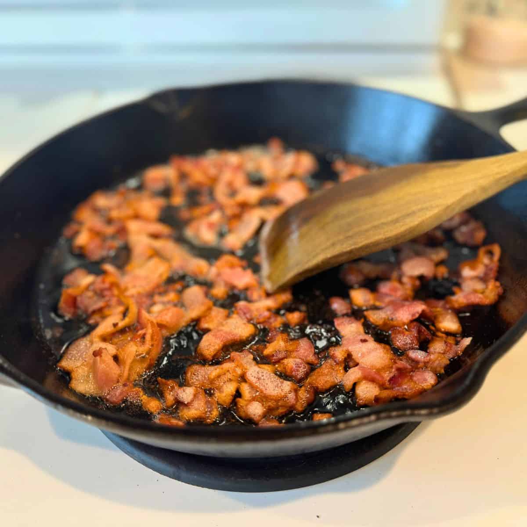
* **the stovetop burner camera distance:** 45 centimeters
